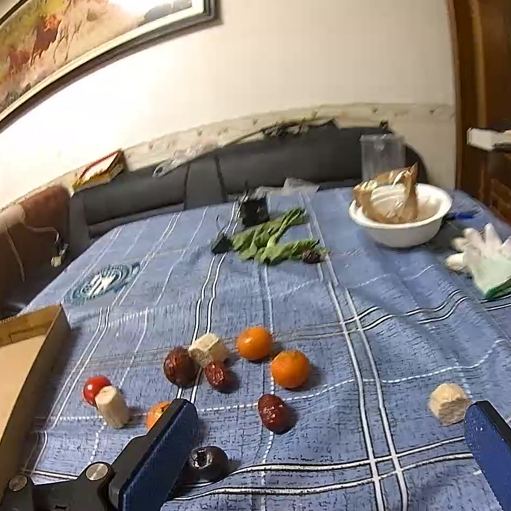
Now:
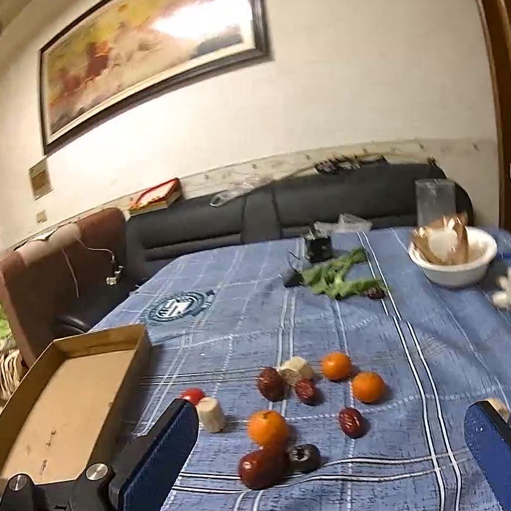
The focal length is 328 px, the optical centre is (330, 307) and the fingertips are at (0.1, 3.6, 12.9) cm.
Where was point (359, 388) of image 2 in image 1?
[277, 371]
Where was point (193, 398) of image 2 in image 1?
[95, 387]
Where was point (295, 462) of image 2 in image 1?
[195, 469]
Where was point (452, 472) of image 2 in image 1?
[395, 483]
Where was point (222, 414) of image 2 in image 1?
[125, 405]
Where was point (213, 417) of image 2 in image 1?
[112, 410]
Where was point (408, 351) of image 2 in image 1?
[344, 324]
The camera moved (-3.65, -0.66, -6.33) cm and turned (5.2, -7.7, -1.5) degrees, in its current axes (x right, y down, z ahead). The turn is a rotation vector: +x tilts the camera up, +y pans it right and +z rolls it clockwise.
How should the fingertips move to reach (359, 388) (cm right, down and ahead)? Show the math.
Same point in image 1: (277, 371)
Lens distortion: small
Corrected for the turn = (277, 371) rotated by (-5.2, 7.7, 1.5) degrees = (319, 401)
Shift in x = 319 - 359 = -40 px
Pixels from centre = 319 - 330 = -11 px
Depth = (focal length * move right - pixels from centre * move ahead) / shift = (328 * (-3.65) - (-11) * (-6.33)) / (-40) = (-1197.2 - 69.63) / (-40) = -1266.83 / (-40) = 31.7 cm
Right of the camera ≈ 2.9 cm
Down from the camera ≈ 8.0 cm
From the fingertips = (right, down, depth) - fingertips = (2.9, 8.0, 31.7) - (0.1, 3.6, 12.9) = (2.8, 4.4, 18.8) cm
Is that point where the fingertips would close? no
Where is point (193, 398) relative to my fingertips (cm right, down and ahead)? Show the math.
Same point in image 1: (95, 387)
Lens distortion: too large to triangulate
Estimated depth ≈ 31.7 cm
Right of the camera ≈ -14.5 cm
Down from the camera ≈ 9.6 cm
From the fingertips = (right, down, depth) - fingertips = (-14.5, 9.6, 31.7) - (0.1, 3.6, 12.9) = (-14.6, 6.0, 18.8) cm
Is that point where the fingertips would close? no
